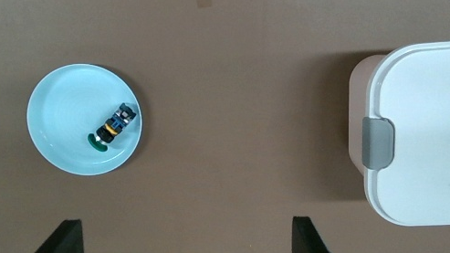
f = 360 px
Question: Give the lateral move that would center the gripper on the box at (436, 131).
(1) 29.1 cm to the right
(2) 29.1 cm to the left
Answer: (1) 29.1 cm to the right

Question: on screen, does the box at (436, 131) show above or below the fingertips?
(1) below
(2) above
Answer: (2) above

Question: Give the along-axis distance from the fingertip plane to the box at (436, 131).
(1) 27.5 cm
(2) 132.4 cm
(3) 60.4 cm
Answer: (1) 27.5 cm

